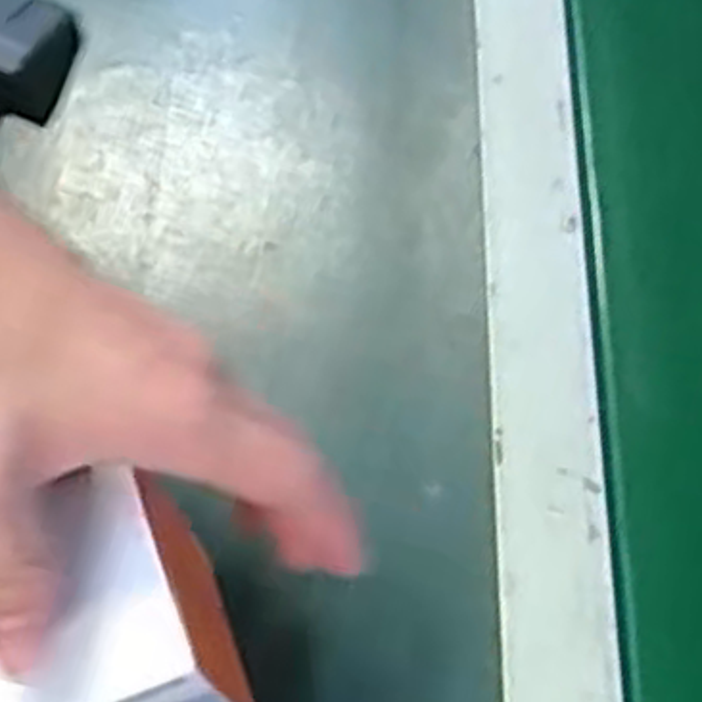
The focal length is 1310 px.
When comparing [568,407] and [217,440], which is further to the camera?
[568,407]

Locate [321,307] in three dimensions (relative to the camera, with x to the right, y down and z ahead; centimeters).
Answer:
(-1.1, -1.7, 50.6)

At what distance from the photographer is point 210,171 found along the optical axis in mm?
535

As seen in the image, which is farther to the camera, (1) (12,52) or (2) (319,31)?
(2) (319,31)

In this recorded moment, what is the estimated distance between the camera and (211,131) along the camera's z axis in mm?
542

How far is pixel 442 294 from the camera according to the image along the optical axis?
1.630 feet

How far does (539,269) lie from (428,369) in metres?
0.062

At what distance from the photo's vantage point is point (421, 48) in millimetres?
547

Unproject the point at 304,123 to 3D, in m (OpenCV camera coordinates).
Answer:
(-0.020, -0.095, 0.541)

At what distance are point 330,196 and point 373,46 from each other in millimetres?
74

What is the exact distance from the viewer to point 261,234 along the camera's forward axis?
0.523 metres

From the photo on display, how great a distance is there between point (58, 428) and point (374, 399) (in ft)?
0.600

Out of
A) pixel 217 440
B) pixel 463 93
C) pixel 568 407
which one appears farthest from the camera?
pixel 463 93

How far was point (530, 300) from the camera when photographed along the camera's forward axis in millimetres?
501

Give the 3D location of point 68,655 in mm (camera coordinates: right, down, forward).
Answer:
(-75, 80, 362)

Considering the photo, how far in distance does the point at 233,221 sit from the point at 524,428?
0.475ft

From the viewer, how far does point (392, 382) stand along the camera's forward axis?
48.8 centimetres

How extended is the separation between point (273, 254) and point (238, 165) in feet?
0.147

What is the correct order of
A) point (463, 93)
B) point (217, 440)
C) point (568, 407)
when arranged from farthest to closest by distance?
point (463, 93)
point (568, 407)
point (217, 440)

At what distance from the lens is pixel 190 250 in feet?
1.712

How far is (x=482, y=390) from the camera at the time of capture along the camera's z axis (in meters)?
0.480

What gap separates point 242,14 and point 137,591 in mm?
295
